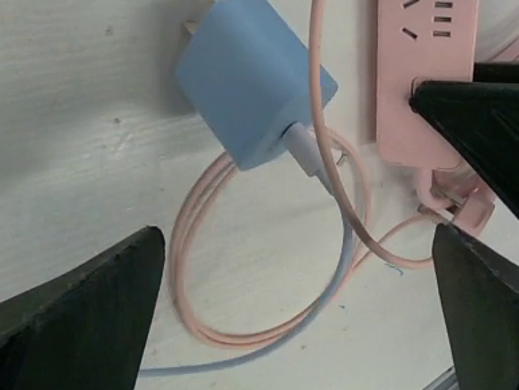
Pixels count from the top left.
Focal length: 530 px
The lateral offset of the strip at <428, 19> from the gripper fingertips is 0.053 metres right.
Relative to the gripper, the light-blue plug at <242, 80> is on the left.
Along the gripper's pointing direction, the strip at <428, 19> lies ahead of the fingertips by 0.113 metres.
